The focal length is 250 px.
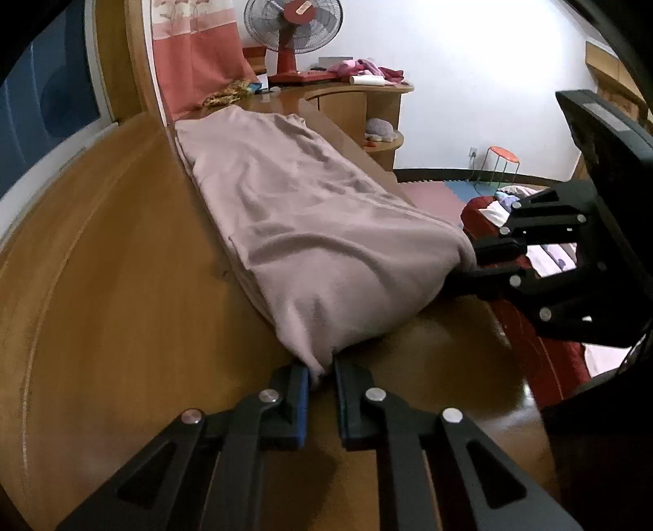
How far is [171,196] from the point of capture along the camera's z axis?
257 mm

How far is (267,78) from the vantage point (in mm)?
753

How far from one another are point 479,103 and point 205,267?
1.949 meters

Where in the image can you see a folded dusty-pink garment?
(309, 228)

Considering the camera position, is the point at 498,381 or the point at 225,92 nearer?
the point at 498,381

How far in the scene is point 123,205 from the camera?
0.259 metres

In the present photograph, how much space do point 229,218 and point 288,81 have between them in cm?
95.6

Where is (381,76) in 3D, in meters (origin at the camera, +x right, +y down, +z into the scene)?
(0.247, -0.865, 0.794)

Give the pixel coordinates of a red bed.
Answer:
(528,329)

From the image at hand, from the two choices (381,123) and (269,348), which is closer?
(269,348)

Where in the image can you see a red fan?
(292, 30)

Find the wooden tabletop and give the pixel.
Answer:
(102, 286)

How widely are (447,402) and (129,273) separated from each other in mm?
264

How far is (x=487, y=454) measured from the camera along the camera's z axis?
0.050 metres

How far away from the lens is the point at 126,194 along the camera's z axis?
10.95 inches

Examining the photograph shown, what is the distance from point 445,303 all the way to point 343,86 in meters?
0.954

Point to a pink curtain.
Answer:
(191, 53)

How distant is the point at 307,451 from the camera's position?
10.5 centimetres

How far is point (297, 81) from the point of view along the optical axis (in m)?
0.767

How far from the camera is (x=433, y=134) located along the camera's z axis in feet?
4.525

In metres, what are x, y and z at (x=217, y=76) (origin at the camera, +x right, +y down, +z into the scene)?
(-0.395, -0.759, 0.650)

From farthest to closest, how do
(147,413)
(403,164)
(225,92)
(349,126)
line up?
(403,164) > (349,126) > (225,92) > (147,413)
